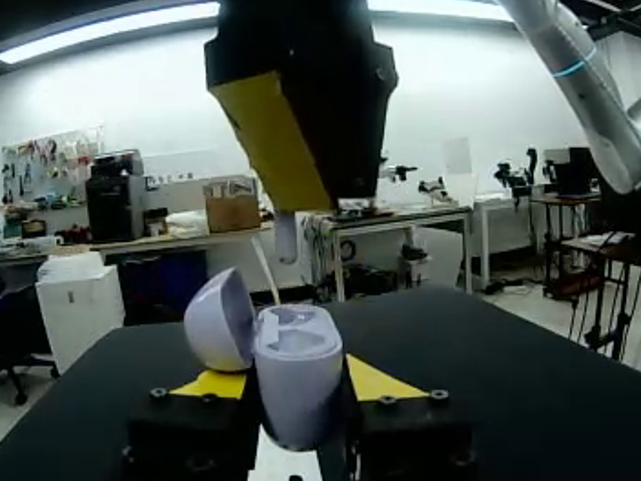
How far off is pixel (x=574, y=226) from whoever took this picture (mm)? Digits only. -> 3051
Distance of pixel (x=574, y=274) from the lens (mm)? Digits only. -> 2538
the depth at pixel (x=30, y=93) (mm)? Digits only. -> 2688
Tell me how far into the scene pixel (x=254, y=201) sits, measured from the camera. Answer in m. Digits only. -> 2.451
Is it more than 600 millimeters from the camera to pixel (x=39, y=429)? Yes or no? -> No
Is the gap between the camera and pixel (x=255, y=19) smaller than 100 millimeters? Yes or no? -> Yes
